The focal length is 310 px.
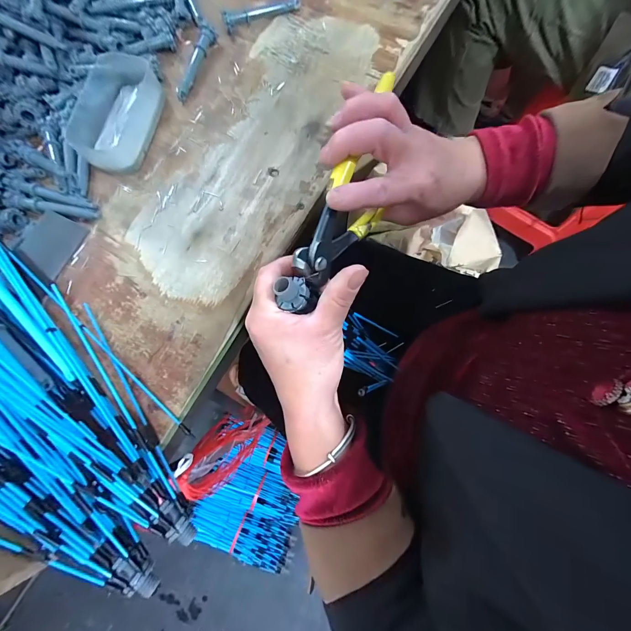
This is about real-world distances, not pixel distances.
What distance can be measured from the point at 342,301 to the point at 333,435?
0.092 meters

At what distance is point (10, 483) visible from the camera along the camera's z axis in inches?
8.96

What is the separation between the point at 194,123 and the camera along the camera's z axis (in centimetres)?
35.1

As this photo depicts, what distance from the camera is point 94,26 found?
0.359 metres

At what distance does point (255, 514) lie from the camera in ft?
2.955

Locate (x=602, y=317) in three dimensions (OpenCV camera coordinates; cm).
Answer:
(15.6, 0.1, 16.6)

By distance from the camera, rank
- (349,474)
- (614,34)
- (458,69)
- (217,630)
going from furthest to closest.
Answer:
(217,630)
(458,69)
(614,34)
(349,474)

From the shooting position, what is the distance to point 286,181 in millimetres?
328

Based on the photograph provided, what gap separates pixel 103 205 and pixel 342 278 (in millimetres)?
302

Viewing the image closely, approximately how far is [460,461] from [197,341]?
0.776ft

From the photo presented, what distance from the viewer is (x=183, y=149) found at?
0.343 metres

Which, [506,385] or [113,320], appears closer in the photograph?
[506,385]

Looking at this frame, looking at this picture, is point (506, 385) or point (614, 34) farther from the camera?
point (614, 34)

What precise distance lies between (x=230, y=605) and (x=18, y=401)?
1099mm

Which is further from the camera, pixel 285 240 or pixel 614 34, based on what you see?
pixel 614 34

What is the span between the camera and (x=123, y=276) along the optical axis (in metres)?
0.313

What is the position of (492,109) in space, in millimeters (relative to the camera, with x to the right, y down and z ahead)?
(574, -668, 992)

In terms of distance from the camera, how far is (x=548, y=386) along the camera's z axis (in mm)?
165

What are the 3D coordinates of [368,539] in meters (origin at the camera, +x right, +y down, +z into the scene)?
(0.037, 0.155, 0.212)

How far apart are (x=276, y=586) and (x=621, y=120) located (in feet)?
4.399

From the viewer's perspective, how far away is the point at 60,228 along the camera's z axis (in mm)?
326

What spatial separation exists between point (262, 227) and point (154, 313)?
0.138m

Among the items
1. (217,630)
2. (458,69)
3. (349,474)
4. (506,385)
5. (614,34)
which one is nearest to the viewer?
(506,385)
